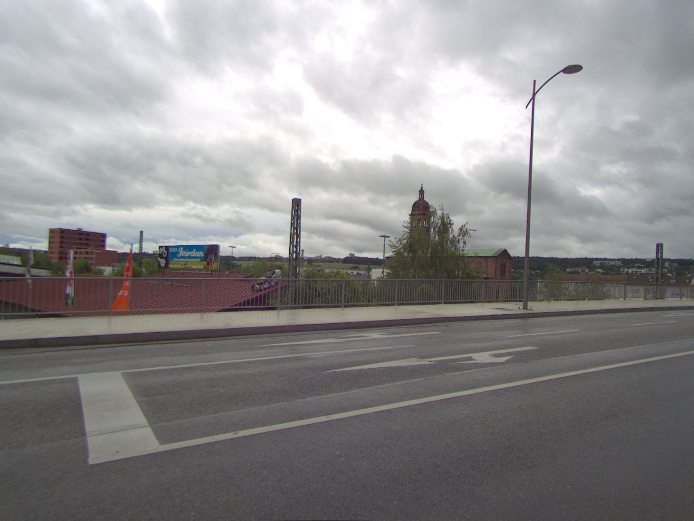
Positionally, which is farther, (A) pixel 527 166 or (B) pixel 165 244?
(B) pixel 165 244

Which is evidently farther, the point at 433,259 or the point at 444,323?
the point at 433,259

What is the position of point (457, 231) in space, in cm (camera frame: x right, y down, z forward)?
(699, -177, 2753)

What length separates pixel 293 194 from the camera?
21854mm

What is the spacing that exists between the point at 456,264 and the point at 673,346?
68.4 ft

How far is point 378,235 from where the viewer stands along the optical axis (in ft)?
157

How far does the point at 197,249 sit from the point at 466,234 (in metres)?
21.9

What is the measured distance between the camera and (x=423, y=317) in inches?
417

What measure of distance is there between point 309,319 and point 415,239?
22471 mm

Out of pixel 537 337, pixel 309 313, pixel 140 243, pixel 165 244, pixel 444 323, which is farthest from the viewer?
pixel 140 243

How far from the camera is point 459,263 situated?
28137 millimetres

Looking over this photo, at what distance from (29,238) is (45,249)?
2851cm

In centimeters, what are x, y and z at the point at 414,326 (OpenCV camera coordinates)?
(133, 125, 856)

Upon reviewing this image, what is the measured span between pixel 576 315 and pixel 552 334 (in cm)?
668

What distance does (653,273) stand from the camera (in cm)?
4466

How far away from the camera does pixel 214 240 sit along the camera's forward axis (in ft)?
113

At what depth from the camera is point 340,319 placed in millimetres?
9336

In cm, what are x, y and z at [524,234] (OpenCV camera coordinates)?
(685, -96, 1693)

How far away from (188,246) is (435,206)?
21.2 metres

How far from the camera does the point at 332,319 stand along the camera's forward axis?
9142mm

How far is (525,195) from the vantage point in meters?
17.0

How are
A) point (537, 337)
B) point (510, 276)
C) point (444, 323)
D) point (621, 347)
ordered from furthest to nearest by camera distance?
point (510, 276) → point (444, 323) → point (537, 337) → point (621, 347)
